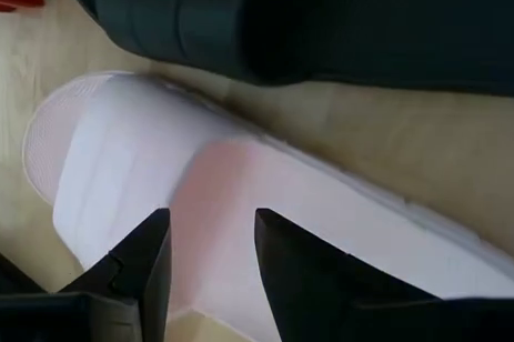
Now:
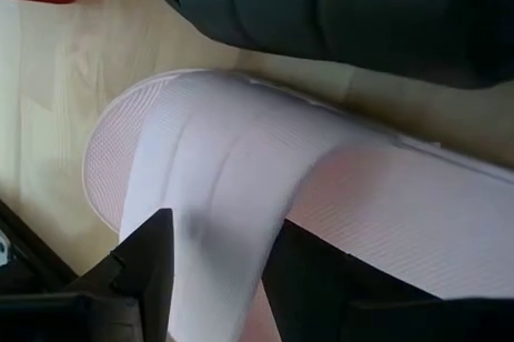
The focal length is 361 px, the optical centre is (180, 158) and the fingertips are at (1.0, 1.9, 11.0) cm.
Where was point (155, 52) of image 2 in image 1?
[86, 56]
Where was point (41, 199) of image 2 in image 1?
out of view
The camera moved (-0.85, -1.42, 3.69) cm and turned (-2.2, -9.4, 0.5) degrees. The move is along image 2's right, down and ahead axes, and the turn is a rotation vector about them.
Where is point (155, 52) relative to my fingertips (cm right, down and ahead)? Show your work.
Match in image 1: (86, 56)
Lens distortion: small
With the camera's turn undone = (86, 56) rotated by (2.2, 9.4, -0.5) degrees = (146, 45)
Parallax in x = 146 - 155 = -9 px, too small to triangulate
Depth by eye ~ 17.1 cm
Right of the camera = (x - centre x) * depth / focal length = (155 - 180) * 17.1 / 361 = -1.2 cm
Down from the camera = (y - centre y) * depth / focal length = (52 - 158) * 17.1 / 361 = -5.0 cm
Offset = (right, down, depth) - fingertips = (-1.2, -5.0, 17.1) - (1.0, 1.9, 11.0) = (-2.2, -6.9, 6.1) cm
Would closing now pinch that exact spot? no
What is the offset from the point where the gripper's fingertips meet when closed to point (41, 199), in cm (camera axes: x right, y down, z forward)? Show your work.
Match in image 1: out of view, so can't triangulate
Depth by eye ~ 28.4 cm
Right of the camera = (x - centre x) * depth / focal length = (41 - 180) * 28.4 / 361 = -10.9 cm
Down from the camera = (y - centre y) * depth / focal length = (199 - 158) * 28.4 / 361 = 3.2 cm
Offset = (right, down, depth) - fingertips = (-10.9, 3.2, 28.4) - (1.0, 1.9, 11.0) = (-11.9, 1.3, 17.4) cm
Would closing now pinch that exact spot? no
